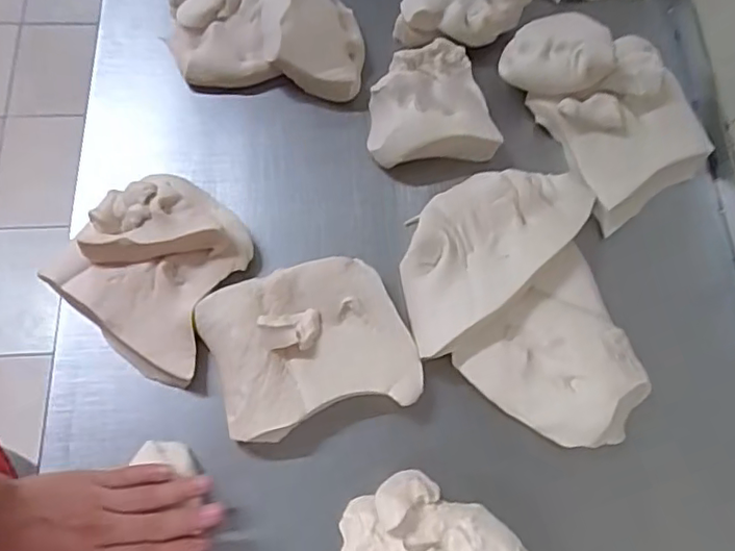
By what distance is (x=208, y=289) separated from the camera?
1.728 ft

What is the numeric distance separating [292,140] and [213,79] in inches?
3.75

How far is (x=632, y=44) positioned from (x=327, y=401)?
0.447m

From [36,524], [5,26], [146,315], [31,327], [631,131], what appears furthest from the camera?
[5,26]

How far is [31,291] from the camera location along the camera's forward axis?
4.498 ft

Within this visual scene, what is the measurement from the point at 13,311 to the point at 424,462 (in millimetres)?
1187

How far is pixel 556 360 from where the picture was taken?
0.500 metres

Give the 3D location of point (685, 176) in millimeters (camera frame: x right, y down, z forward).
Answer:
(304, -95, 587)

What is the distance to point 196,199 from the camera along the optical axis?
0.535 metres

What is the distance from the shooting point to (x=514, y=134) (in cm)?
62.0

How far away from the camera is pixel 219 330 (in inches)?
19.56

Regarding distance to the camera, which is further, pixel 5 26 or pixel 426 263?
pixel 5 26

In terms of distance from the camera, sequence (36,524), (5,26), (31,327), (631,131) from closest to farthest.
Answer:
(36,524)
(631,131)
(31,327)
(5,26)

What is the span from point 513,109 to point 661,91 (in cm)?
13.8

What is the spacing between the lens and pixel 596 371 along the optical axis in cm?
49.9

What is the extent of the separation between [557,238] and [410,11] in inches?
10.69

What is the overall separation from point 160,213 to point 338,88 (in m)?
0.206

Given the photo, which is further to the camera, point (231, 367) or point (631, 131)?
point (631, 131)

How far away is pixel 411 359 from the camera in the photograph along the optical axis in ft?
1.654

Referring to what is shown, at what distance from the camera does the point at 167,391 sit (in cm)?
51.2

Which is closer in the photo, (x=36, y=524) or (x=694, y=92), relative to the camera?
(x=36, y=524)

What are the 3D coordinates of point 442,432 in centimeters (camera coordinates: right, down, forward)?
(6.2, 13.0, 50.8)

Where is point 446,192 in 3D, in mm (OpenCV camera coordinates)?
(71, -75, 556)
